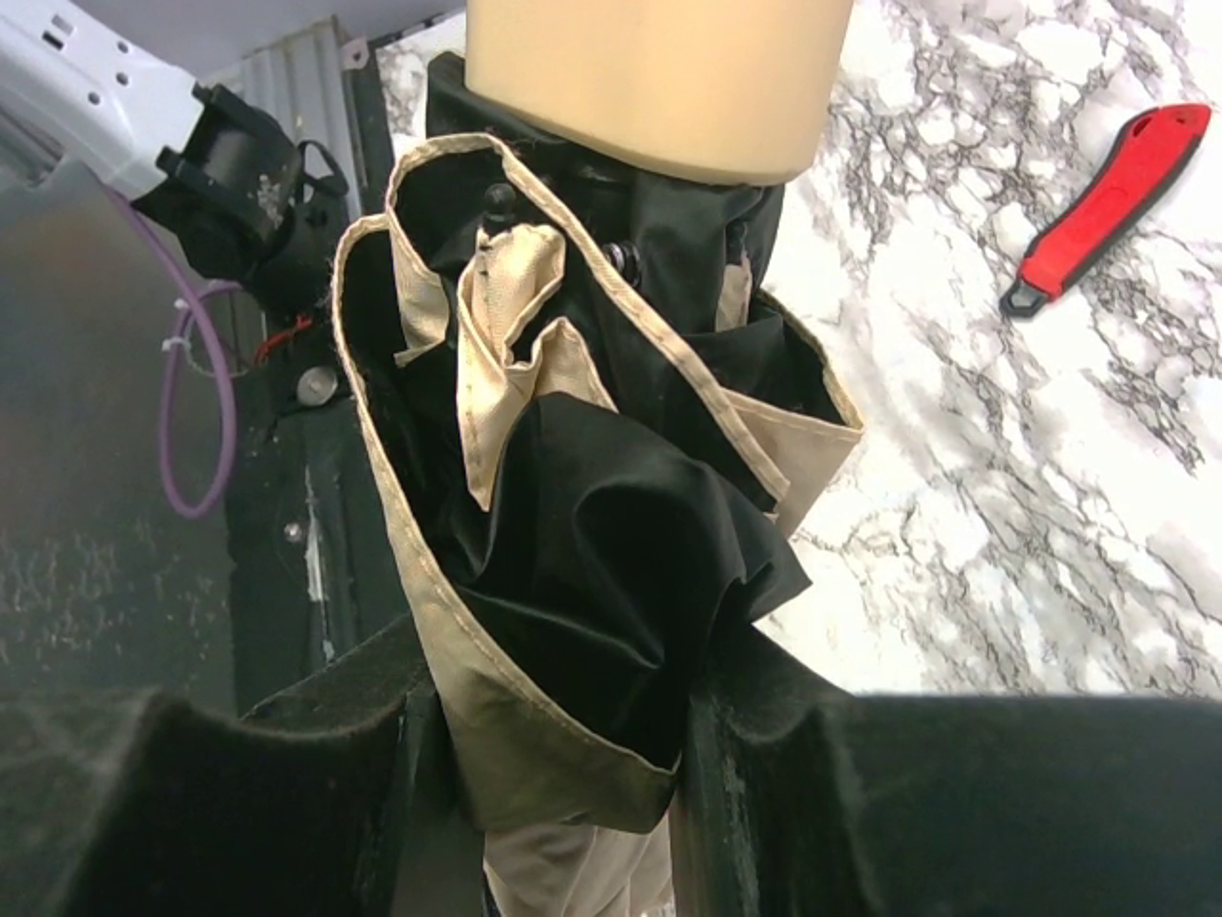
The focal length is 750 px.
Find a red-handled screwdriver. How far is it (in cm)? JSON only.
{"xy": [1117, 201], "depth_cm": 41.0}
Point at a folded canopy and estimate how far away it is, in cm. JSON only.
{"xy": [554, 574], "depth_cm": 8.3}
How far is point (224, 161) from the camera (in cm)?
41.9
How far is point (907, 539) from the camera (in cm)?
38.7
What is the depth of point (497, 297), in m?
0.093
